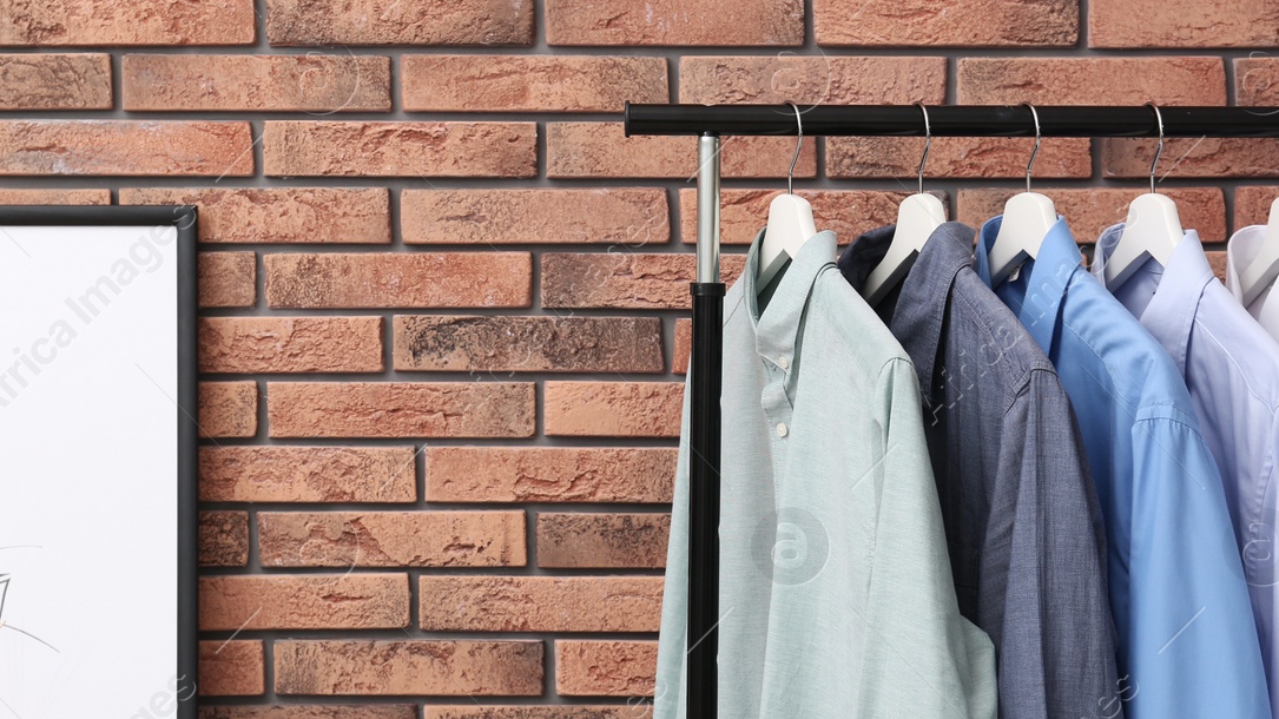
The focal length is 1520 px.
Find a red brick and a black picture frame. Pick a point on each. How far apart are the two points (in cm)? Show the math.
Red brick: at (526, 343), depth: about 130.8 cm
Black picture frame: at (183, 472), depth: about 127.7 cm
Gap in the image plane: about 30.6 cm
Depth gap = 130.8 - 127.7 = 3.1 cm
Total distance = sqrt(gap in the image plane^2 + depth gap^2) = sqrt(30.6^2 + 3.1^2) = 30.8 cm
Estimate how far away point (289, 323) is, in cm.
130.4
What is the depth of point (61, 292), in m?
1.279
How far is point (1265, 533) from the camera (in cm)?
94.6
